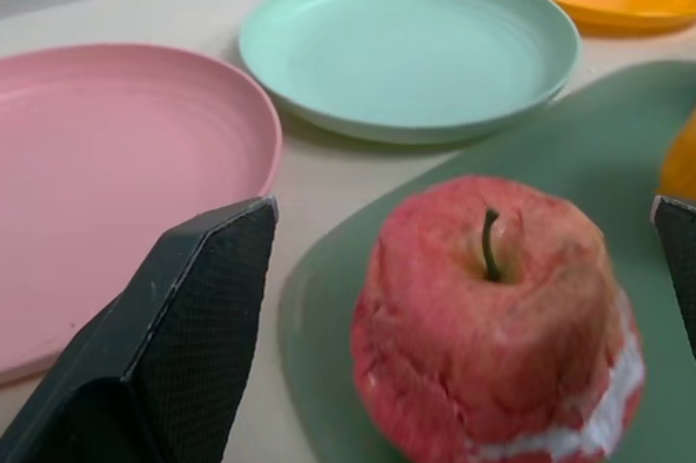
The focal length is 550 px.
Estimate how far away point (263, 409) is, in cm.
16.2
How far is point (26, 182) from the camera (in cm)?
23.2
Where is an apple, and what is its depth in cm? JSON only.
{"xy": [492, 334], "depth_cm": 11.2}
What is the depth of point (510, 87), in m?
0.301
